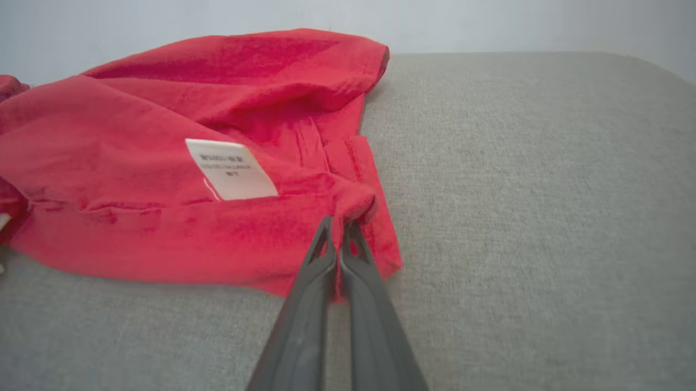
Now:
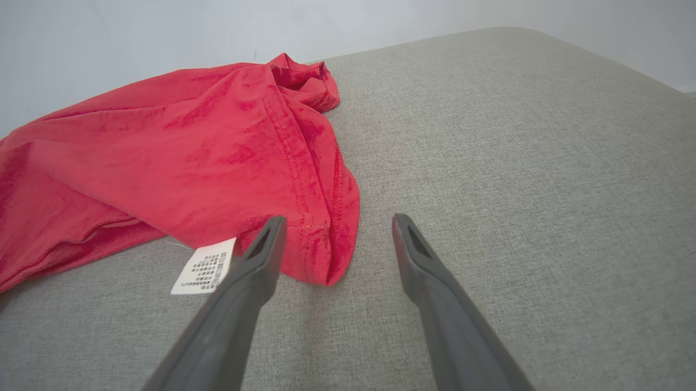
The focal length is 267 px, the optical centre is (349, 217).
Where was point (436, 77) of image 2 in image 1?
[551, 106]
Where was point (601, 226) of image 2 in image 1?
out of view
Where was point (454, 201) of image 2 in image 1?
[574, 288]
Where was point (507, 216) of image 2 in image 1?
[642, 327]
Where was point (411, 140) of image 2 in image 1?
[520, 186]
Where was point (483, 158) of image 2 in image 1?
[613, 234]
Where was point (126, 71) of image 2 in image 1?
[199, 30]
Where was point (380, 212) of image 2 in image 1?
[475, 277]
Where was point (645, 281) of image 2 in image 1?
out of view
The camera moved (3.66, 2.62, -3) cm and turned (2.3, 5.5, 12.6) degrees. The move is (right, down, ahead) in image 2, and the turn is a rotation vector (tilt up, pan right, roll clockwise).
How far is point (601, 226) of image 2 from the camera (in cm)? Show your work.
Same point in image 1: out of view, so can't triangulate
Estimated depth ≈ 14.2 cm
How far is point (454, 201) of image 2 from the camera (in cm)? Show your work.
Same point in image 1: (574, 288)
Lens distortion: small
Corrected for the turn = (574, 288) rotated by (-2.3, -5.5, -12.6) degrees = (545, 249)
Parallax in x = 545 - 454 = 91 px
Pixels from centre = 545 - 349 = 196 px
Depth = (focal length × move right - pixels from centre × move ahead) / parallax = (267 × 3.66 - 196 × (-3)) / 91 = (977.22 - (-588)) / 91 = 1565.22 / 91 = 17.2 cm
